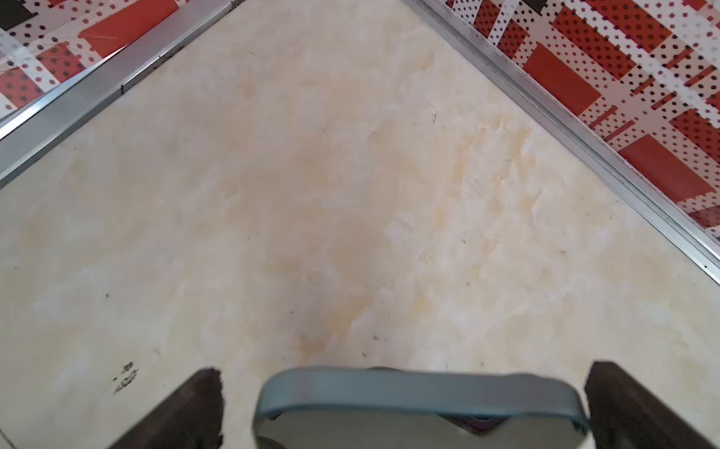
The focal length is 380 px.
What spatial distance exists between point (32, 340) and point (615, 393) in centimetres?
29.7

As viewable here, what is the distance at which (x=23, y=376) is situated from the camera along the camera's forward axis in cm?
24.8

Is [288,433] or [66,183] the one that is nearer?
[288,433]

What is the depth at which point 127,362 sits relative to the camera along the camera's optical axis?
0.248 metres

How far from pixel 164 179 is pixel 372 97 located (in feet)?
0.496

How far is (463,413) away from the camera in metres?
0.074

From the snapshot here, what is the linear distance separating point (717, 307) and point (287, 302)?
0.296 m

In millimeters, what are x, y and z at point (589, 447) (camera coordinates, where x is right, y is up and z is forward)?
(143, -129, 232)

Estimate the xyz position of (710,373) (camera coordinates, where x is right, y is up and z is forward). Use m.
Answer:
(0.236, -0.094, 0.237)

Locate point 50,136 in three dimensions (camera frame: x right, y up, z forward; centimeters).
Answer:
(-20.7, 5.8, 27.9)

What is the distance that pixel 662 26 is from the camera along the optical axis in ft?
0.690

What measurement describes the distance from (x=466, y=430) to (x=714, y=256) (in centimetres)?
36.3

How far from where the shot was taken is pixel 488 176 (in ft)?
0.862

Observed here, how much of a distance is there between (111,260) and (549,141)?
0.306 meters

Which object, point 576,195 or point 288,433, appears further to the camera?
point 576,195

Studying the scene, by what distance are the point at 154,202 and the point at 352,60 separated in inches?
6.45

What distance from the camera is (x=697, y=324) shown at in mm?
242

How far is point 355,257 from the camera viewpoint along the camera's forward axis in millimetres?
255

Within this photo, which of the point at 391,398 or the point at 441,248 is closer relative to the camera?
the point at 391,398

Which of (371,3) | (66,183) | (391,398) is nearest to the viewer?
(391,398)

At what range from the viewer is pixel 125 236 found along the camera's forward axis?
0.854ft

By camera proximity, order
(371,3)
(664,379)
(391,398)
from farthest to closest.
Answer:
(371,3)
(664,379)
(391,398)

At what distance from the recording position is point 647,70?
23.9 centimetres
